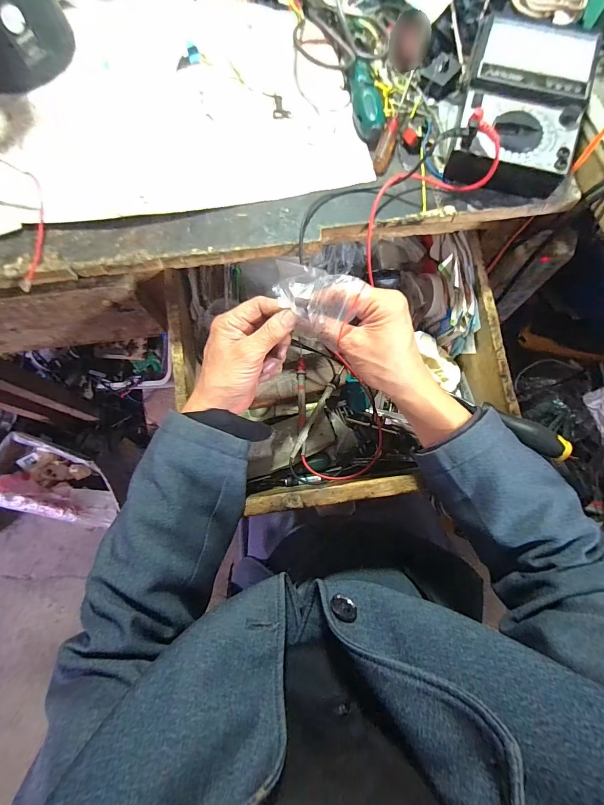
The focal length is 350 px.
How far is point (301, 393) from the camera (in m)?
0.457
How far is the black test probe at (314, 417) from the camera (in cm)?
45.7
